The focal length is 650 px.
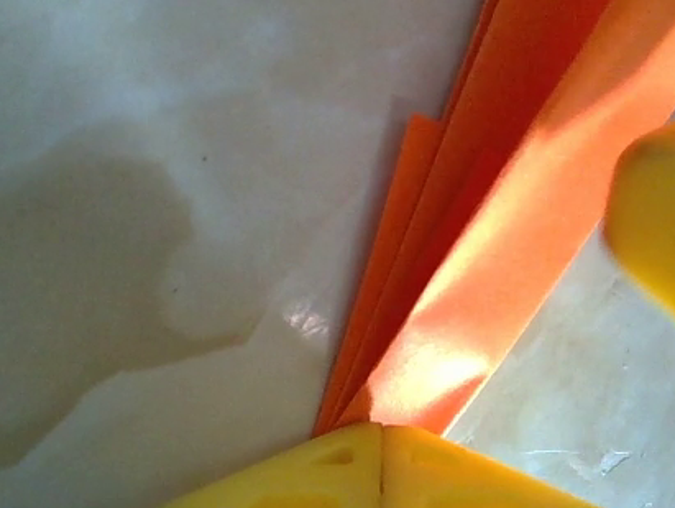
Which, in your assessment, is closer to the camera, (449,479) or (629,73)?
(449,479)

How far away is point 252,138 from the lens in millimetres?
73

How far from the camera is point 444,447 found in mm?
82

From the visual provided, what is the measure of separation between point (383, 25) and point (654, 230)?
0.042m

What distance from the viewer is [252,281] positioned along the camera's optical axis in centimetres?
7.8

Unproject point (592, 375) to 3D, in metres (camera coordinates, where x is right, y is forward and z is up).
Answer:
(0.052, 0.130, -0.025)

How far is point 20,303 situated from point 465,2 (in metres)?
0.065

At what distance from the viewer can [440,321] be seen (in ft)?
0.309

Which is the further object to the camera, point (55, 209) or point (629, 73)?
point (629, 73)

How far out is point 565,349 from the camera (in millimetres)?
122

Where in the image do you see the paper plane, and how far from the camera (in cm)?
(587, 71), 9.8 cm

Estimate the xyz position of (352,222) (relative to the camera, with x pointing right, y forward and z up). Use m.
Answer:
(0.002, 0.084, 0.004)

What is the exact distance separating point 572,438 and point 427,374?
5.3 cm

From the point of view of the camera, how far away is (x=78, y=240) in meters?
0.065

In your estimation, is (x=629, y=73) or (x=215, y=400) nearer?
(x=215, y=400)

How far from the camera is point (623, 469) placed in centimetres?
15.0

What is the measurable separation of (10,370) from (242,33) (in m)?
0.041

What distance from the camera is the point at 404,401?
9.6 cm
